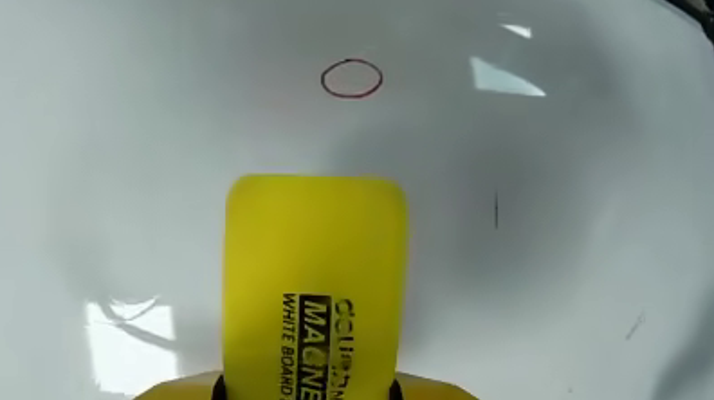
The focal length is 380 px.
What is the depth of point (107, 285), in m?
0.19
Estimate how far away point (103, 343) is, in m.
0.19
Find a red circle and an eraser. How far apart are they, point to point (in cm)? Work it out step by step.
Red circle: pixel (352, 80), depth ≈ 20.8 cm
Eraser: pixel (314, 316), depth ≈ 9.0 cm
Gap across the image ≈ 10.4 cm
Depth gap = 20.8 − 9.0 = 11.8 cm
Total distance = √(gap across the image² + depth gap²) = √(10.4² + 11.8²) = 15.7 cm
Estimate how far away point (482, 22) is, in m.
0.21
